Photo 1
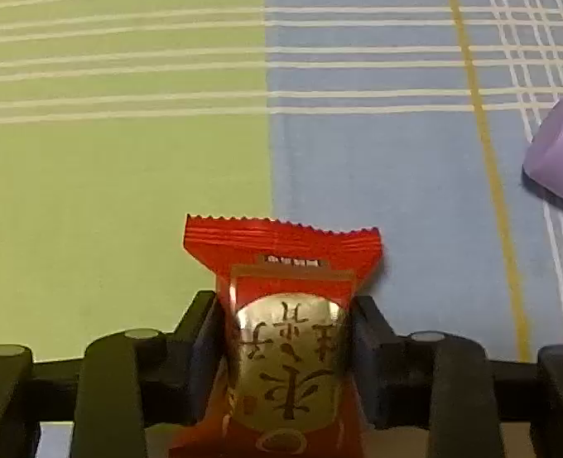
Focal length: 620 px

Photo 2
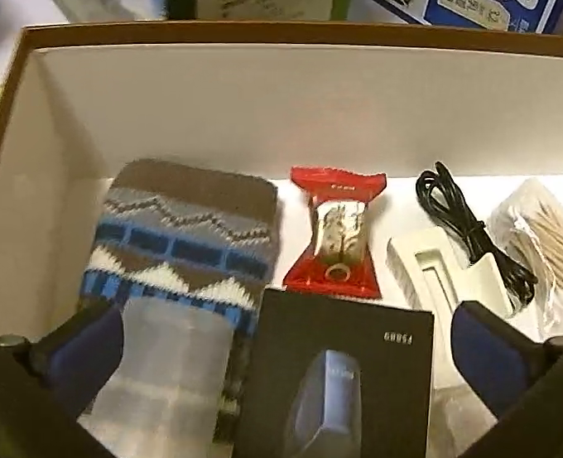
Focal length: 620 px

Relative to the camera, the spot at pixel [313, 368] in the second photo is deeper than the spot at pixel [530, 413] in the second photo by 17.9 cm.
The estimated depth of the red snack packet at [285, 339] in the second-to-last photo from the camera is 13.7 cm.
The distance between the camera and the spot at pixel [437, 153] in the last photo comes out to 34.3 cm.
